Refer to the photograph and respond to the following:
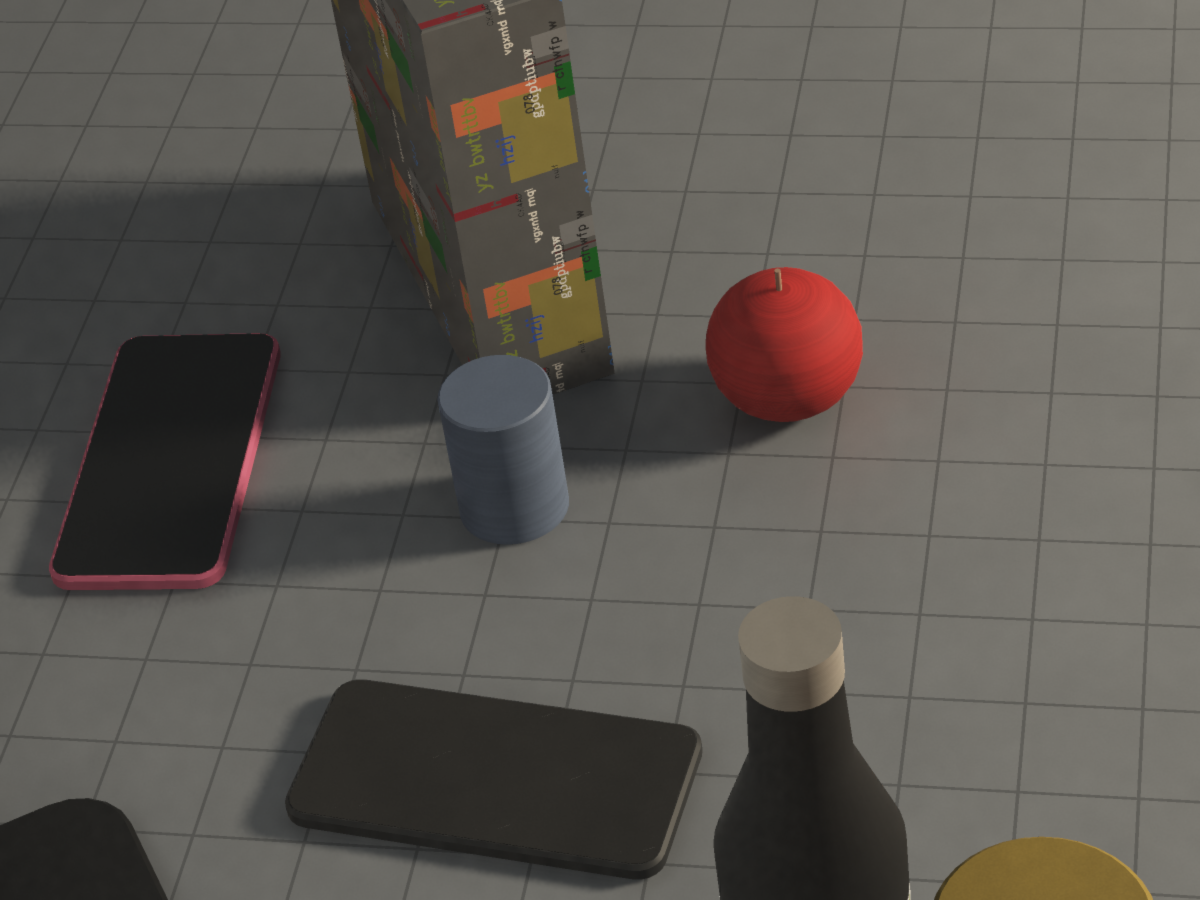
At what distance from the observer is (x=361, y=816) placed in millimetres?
1124

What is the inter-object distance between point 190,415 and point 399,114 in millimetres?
163

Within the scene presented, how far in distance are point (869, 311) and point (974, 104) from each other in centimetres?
15.7

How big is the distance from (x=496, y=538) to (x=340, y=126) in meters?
0.313

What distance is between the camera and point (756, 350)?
123.0cm

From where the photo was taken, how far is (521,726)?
1.148 m

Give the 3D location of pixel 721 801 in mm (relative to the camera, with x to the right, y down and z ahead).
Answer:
(46, 132, 1121)

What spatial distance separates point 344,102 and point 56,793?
1.469 feet

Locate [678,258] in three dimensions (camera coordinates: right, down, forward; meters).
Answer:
(0.036, -0.087, 1.359)

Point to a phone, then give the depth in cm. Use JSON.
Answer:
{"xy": [167, 463], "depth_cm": 128.2}

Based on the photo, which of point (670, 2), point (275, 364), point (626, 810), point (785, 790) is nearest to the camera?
point (785, 790)

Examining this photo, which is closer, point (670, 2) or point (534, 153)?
point (534, 153)

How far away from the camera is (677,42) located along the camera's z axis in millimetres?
1482

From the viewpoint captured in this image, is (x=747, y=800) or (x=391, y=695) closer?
(x=747, y=800)

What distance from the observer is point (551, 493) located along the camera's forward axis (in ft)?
4.019

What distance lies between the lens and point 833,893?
0.901 m

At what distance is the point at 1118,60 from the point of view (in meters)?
1.432

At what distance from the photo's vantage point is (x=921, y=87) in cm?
143.3
